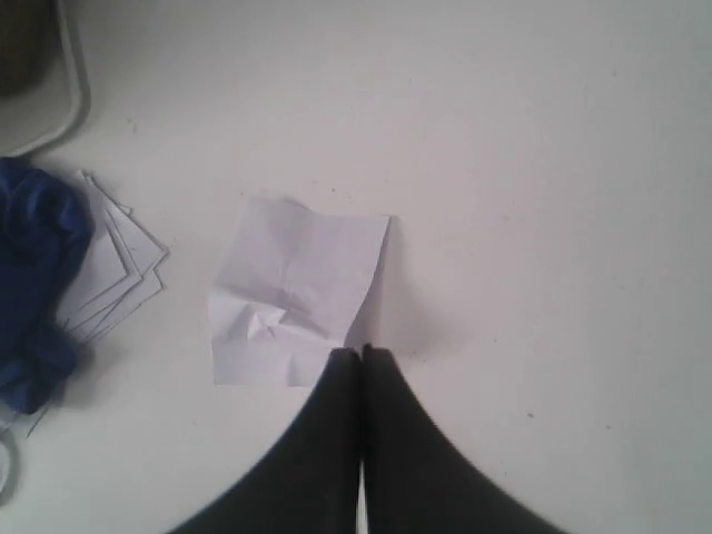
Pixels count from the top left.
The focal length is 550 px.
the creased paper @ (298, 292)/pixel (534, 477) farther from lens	the creased paper @ (298, 292)
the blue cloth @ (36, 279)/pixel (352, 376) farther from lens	the blue cloth @ (36, 279)
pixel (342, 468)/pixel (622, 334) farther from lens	pixel (622, 334)
